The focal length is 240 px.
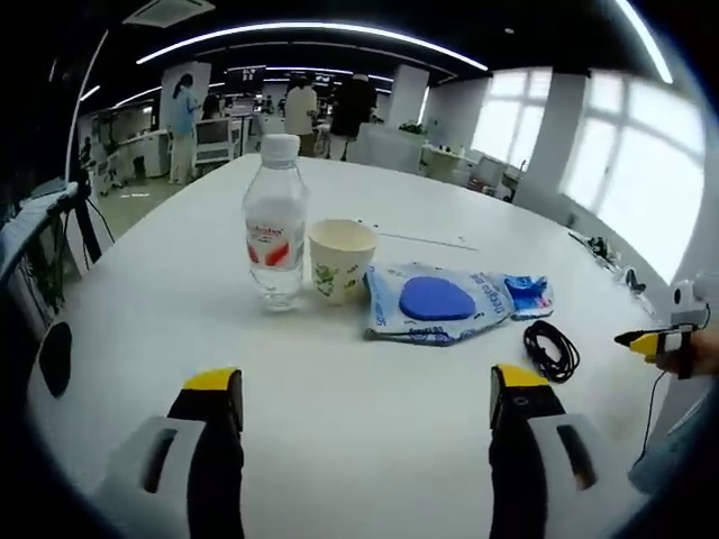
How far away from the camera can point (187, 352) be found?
0.173m

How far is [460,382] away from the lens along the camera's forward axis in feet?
0.697

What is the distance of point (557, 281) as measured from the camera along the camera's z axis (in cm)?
45.4

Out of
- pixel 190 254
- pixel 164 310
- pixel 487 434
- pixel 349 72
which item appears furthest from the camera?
pixel 349 72

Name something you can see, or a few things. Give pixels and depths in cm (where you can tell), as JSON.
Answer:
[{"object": "clear water bottle", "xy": [275, 224]}, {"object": "paper cup", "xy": [339, 261], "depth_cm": 22.7}, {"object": "coiled black cable", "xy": [551, 349]}, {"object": "small blue packet", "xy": [525, 294], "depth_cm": 34.4}, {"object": "white table", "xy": [338, 449], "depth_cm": 14.3}, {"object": "thin white strip", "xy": [420, 239], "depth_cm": 45.1}]

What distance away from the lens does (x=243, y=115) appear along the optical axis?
2446 millimetres

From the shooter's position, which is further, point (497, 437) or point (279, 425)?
point (279, 425)

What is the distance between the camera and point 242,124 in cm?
259.9

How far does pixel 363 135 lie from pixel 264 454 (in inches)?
64.95

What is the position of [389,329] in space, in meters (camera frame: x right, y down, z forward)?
(0.024, 0.066, 0.245)

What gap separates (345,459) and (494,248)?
0.522 metres

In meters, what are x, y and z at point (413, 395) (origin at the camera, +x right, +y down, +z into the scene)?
(0.044, 0.119, 0.195)

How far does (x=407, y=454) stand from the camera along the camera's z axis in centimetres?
14.7

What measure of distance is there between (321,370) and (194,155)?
281.2 centimetres

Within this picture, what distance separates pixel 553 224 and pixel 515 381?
4.609 ft

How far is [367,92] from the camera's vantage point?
2.021m

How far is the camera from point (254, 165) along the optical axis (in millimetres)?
701

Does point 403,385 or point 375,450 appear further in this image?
point 403,385
